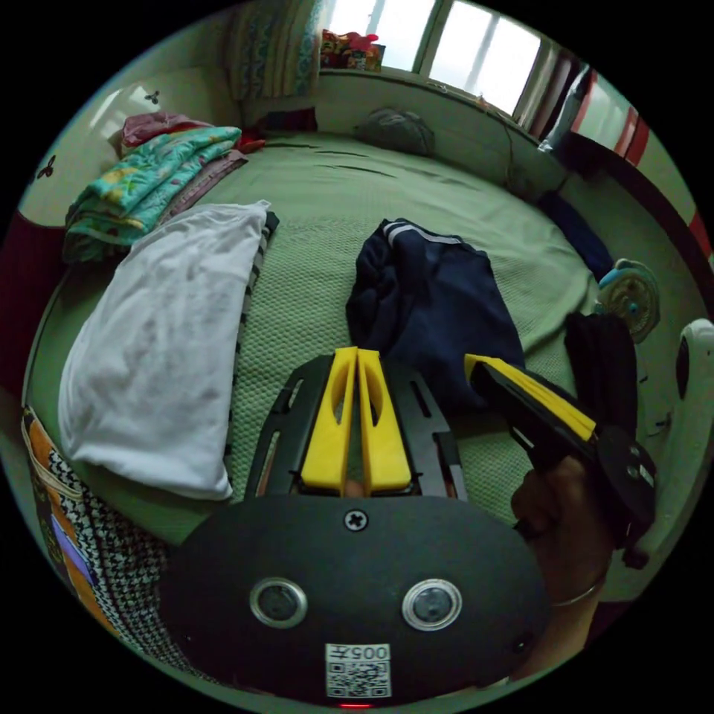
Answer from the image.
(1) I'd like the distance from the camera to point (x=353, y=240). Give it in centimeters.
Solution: 27.1 centimeters
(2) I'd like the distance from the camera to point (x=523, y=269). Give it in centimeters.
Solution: 33.3 centimeters
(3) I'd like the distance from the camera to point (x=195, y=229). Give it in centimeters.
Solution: 17.5 centimeters
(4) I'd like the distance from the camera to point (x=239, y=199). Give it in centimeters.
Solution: 30.5 centimeters
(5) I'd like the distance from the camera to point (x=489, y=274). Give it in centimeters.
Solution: 26.7 centimeters
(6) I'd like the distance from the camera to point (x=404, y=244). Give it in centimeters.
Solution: 20.0 centimeters
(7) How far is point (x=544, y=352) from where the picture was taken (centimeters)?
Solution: 25.5 centimeters
